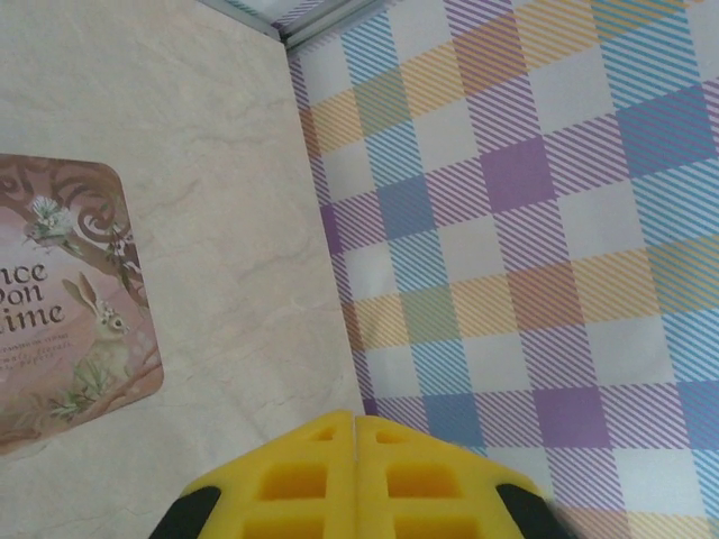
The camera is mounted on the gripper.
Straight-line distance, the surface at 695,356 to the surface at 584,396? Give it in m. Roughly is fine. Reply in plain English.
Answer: The actual distance between the surface at 695,356 and the surface at 584,396 is close to 0.14 meters.
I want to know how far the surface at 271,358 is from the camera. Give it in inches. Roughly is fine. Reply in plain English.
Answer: The depth of the surface at 271,358 is 22 inches.
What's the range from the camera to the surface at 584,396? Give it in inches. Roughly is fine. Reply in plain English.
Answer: The z-distance from the camera to the surface at 584,396 is 24 inches.
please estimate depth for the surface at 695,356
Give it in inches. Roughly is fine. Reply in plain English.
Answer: Along the camera's viewing axis, the surface at 695,356 is 21 inches out.
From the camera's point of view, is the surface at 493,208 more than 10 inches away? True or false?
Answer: true
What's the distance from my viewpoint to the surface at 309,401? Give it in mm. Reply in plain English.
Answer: From the lens, the surface at 309,401 is about 605 millimeters away.
